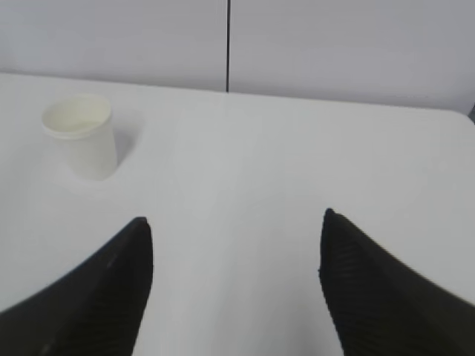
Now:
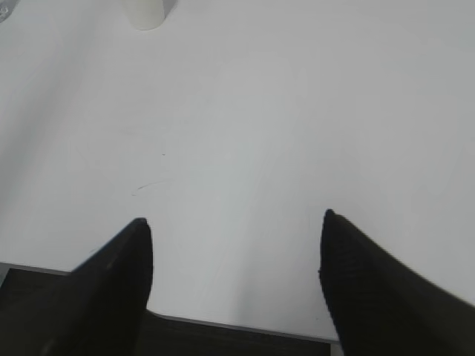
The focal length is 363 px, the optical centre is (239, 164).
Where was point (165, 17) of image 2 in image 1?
[119, 164]
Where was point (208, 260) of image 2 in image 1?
out of view
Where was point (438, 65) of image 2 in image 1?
[441, 249]
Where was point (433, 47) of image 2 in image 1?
[431, 221]
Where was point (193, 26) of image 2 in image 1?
[152, 177]
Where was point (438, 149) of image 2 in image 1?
out of view
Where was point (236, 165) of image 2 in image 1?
out of view
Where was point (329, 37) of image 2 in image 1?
[311, 201]
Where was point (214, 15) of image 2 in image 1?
[179, 163]
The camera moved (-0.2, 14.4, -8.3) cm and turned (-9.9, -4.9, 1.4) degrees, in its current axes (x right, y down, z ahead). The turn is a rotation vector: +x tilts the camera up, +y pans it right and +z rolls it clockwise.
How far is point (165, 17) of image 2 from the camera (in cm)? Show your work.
Same point in image 1: (119, 164)
Lens distortion: small
Corrected for the turn = (119, 164) rotated by (9.9, 4.9, -1.4) degrees = (150, 104)
Parallax in y = 104 − 17 = 87 px
Pixels from centre = 104 − 164 = -60 px
Depth = (focal length × move down − pixels from centre × move ahead) / parallax = (363 × 14.4 − (-60) × (-8.3)) / 87 = (5227.2 − 498) / 87 = 4729.2 / 87 = 54.4 cm
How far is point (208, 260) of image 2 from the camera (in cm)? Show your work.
Same point in image 1: out of view, so can't triangulate
Estimated depth ≈ 33.7 cm
